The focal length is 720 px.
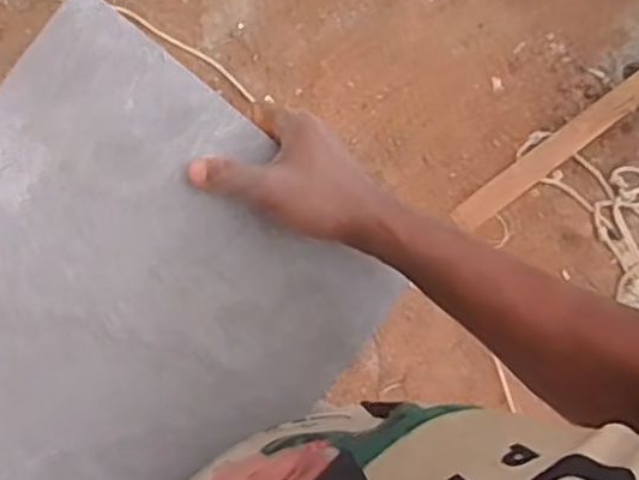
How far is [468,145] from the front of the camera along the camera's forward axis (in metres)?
1.724

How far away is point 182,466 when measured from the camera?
0.558m

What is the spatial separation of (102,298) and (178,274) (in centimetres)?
5.7

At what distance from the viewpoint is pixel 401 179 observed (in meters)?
1.631

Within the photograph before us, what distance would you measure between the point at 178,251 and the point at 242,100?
1132 mm

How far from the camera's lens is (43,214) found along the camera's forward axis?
17.42 inches

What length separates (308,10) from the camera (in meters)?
1.655

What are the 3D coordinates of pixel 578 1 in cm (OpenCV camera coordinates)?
(62.3, -59.5, 188.5)

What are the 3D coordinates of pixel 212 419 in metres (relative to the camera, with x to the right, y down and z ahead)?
(-0.086, 0.139, 0.555)

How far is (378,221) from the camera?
1.528 ft

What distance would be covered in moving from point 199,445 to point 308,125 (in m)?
0.265

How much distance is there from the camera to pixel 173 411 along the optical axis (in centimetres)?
53.8

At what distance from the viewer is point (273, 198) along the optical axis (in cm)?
47.0

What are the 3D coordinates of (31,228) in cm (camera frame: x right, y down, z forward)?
(-18.9, -0.7, 44.2)

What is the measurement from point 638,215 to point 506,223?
30.2 cm

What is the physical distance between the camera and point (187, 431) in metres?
0.550

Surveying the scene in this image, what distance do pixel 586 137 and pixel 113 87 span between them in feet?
4.992

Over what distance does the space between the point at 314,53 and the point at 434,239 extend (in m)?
1.253
